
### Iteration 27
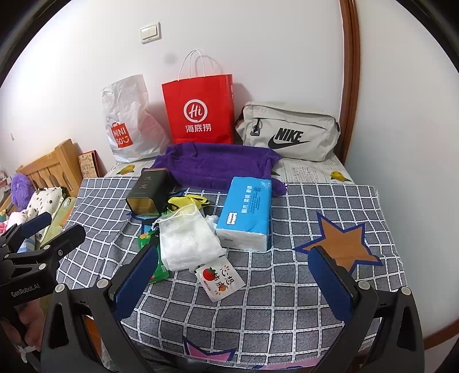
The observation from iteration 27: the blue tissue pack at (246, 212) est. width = 8.9 centimeters

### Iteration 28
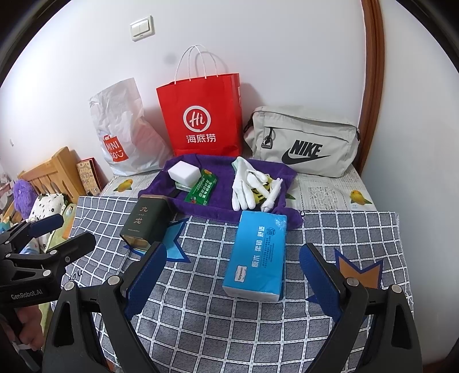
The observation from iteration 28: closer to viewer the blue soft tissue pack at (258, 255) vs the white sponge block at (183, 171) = the blue soft tissue pack
